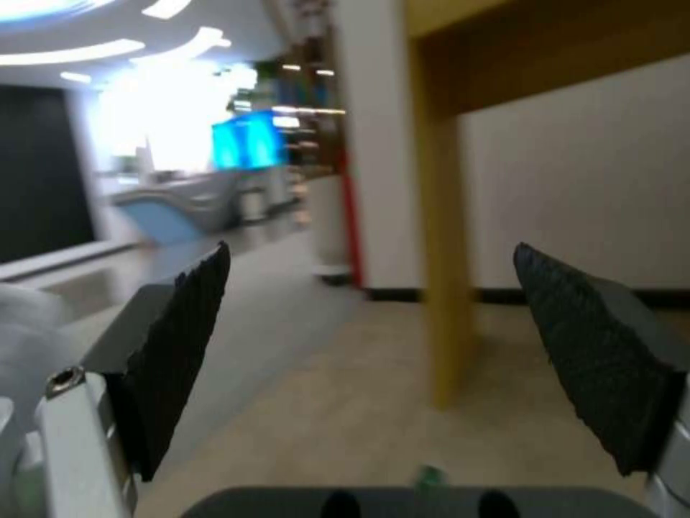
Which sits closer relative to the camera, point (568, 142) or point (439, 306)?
point (439, 306)

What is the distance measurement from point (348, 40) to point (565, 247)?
1.059 meters

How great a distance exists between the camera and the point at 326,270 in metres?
1.982

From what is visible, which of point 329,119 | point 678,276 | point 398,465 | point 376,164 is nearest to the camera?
point 398,465

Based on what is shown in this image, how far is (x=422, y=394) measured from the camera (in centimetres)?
92.0

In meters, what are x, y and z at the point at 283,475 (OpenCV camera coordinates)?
(-0.137, 0.358, 0.768)

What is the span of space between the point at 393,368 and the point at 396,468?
1.180ft

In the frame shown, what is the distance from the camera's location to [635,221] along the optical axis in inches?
42.28

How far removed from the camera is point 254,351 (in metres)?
1.418

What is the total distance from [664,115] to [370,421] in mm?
1080

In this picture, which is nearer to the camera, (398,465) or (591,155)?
(398,465)

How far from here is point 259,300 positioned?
6.783 ft

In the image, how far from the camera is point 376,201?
5.087ft

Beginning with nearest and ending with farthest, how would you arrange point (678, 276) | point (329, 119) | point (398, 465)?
point (398, 465)
point (678, 276)
point (329, 119)

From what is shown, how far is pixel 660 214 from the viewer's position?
1042mm

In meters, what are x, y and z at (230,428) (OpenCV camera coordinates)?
(-0.324, 0.355, 0.977)

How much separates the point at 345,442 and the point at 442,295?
1.149 feet

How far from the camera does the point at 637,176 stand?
1.058 meters

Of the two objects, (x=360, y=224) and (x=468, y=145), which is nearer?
(x=468, y=145)

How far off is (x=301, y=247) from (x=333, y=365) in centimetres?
221.1

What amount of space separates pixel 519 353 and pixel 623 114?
64.7 centimetres

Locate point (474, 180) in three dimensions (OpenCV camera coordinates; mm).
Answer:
(492, -229, 1316)

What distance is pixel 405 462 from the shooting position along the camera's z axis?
730mm
